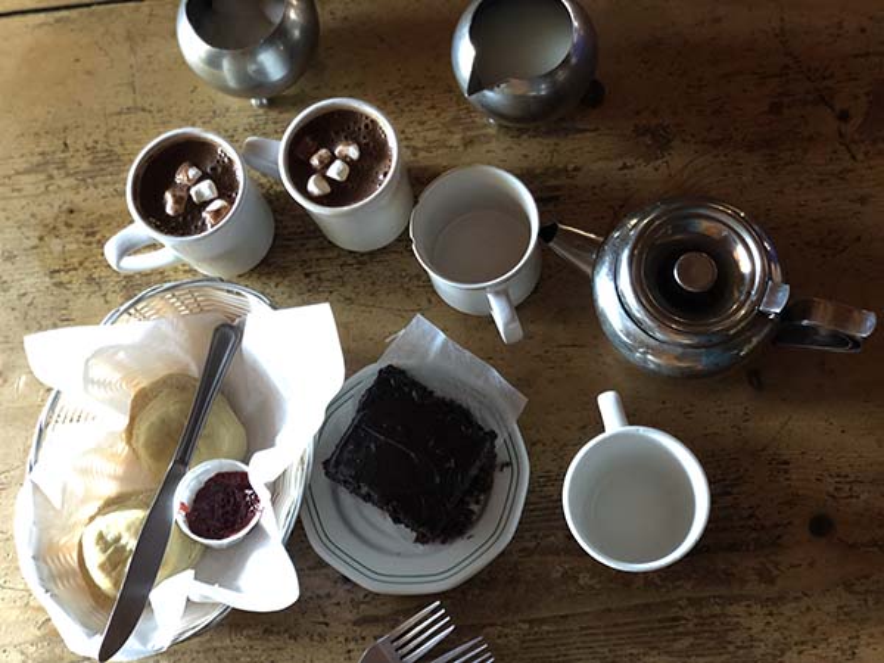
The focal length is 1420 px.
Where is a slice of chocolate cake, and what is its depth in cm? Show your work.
Pixel: (416, 457)
Opposite edges: (360, 401), (473, 519)
Apparent span = √((473 - 360)² + (519 - 401)²) = 163 px
Real span ≈ 10.3 cm
Distance from the camera = focal length · real span / apparent span = 1420 · 10.3 / 163 = 89.7 cm
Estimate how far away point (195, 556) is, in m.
0.880
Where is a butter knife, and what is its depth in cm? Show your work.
Pixel: (164, 500)
Opposite edges: (108, 659), (232, 326)
Apparent span = √((232 - 108)² + (659 - 326)²) = 355 px
Real span ≈ 21.3 cm
Distance from the camera = focal length · real span / apparent span = 1420 · 21.3 / 355 = 85.2 cm
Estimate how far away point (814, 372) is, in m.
0.914
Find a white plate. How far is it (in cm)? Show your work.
Pixel: (392, 542)
Opposite edges: (313, 545), (525, 457)
Apparent span = √((525 - 313)² + (545 - 457)²) = 230 px
Real span ≈ 14.6 cm
Distance from the camera = focal length · real span / apparent span = 1420 · 14.6 / 230 = 90.1 cm
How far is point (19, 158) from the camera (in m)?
0.996
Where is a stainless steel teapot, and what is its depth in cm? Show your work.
Pixel: (700, 290)
Opposite edges: (541, 237), (868, 335)
Apparent span = √((868 - 541)² + (335 - 237)²) = 341 px
Real span ≈ 20.4 cm
Distance from the camera = focal length · real span / apparent span = 1420 · 20.4 / 341 = 85.0 cm
